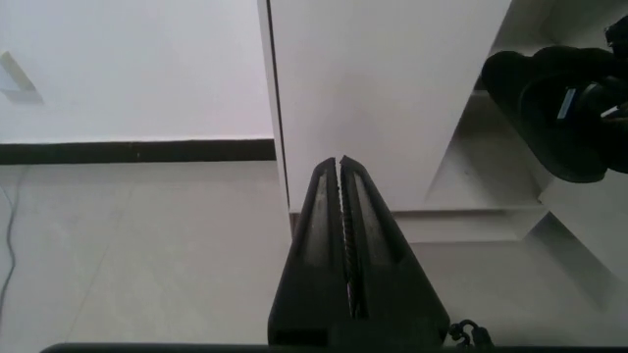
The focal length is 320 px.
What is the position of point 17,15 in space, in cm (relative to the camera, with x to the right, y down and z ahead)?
(-44.2, -25.0, 47.8)

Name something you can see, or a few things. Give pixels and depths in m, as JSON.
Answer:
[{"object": "pale tiled floor", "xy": [147, 256], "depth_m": 0.573}]

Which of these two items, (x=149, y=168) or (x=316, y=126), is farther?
(x=149, y=168)

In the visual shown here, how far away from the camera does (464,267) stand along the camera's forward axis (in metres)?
0.571

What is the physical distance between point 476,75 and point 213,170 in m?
0.525

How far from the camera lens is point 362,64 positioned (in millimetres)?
309

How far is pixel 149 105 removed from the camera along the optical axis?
1.950ft

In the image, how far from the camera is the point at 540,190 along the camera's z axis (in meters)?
0.511

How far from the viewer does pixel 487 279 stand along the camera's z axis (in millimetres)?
558

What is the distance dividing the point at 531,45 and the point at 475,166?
0.197 metres

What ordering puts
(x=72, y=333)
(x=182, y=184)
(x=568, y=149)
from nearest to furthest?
(x=568, y=149) < (x=72, y=333) < (x=182, y=184)

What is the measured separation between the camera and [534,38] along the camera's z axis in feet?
1.568

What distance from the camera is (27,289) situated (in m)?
0.541

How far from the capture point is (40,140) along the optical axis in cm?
64.4

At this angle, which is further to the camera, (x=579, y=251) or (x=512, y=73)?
(x=579, y=251)

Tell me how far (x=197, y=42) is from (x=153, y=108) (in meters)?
0.166

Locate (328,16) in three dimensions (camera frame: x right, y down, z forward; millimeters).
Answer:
(15, -142, 273)

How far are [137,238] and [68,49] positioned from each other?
0.339 metres
